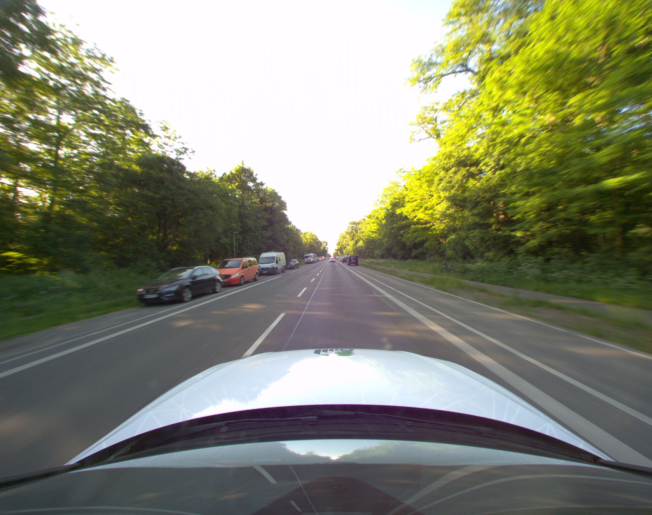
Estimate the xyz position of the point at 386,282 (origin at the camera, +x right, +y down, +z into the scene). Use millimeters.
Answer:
(3396, 1562, 14883)

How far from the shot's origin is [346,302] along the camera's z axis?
8.30 metres

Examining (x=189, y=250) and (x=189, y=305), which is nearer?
(x=189, y=305)

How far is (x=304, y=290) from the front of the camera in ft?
37.9

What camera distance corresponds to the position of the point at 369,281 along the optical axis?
15512 mm

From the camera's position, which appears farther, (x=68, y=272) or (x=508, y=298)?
(x=68, y=272)

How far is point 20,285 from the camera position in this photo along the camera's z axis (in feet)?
34.4

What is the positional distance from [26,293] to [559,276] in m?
22.6

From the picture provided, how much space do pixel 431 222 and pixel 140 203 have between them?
26.6m

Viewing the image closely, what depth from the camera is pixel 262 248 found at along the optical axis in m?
40.6

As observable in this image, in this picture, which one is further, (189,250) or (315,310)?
(189,250)

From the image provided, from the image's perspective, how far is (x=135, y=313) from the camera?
27.1ft

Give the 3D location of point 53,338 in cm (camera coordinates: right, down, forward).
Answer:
(-640, 188, 564)

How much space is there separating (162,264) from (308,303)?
53.1 feet

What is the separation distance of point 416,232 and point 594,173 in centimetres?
1797

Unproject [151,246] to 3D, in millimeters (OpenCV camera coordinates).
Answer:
(-12928, -683, 17580)

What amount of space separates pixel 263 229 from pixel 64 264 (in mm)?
33651

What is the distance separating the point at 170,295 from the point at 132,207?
10963 millimetres

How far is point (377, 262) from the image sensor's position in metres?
46.4

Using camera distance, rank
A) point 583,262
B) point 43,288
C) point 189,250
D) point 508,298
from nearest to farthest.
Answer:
point 508,298
point 43,288
point 583,262
point 189,250

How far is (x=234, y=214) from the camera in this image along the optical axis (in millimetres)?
32805

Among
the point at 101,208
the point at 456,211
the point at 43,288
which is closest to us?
the point at 43,288

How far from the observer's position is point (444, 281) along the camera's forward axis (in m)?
12.8
